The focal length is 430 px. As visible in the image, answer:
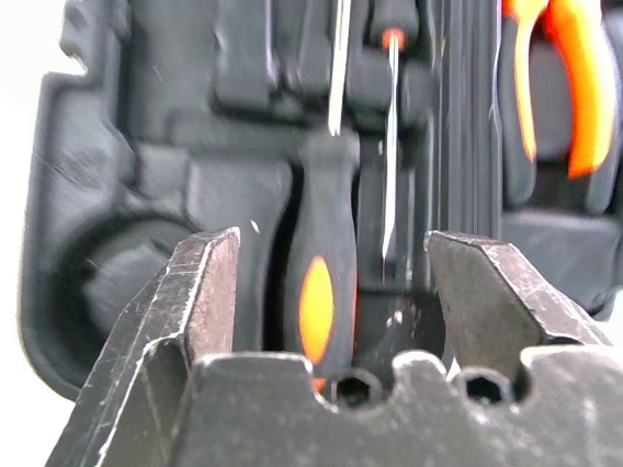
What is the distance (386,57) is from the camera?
16.5 cm

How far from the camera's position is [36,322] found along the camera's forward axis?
12.1 centimetres

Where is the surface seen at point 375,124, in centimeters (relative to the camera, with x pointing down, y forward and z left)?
(-4.1, 16.3, -2.4)

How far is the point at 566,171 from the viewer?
0.575 feet

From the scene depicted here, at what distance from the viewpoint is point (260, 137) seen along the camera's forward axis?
0.516 ft

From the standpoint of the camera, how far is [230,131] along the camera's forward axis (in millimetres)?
155

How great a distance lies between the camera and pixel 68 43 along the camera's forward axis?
13.7cm

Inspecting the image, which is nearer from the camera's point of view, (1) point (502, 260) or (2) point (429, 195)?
(1) point (502, 260)

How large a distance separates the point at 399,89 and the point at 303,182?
5.2cm

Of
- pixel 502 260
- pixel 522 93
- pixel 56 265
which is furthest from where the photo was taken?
pixel 522 93

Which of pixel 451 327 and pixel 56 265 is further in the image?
pixel 56 265

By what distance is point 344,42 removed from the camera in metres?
0.163

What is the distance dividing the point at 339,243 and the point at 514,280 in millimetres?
81

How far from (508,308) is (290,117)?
114 mm

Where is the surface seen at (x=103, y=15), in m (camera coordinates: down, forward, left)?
(-0.074, 0.144, 0.071)

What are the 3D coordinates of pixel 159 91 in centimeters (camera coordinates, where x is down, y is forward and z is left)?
(-5.1, 15.3, 5.5)

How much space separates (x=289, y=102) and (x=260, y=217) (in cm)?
4.6

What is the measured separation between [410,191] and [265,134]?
5.7 cm

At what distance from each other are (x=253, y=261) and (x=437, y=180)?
7.1 centimetres

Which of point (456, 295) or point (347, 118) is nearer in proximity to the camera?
point (456, 295)

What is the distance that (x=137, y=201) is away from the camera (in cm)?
13.9

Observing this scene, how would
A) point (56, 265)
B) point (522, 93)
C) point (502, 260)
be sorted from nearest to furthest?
point (502, 260)
point (56, 265)
point (522, 93)

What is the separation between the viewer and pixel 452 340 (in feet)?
0.293
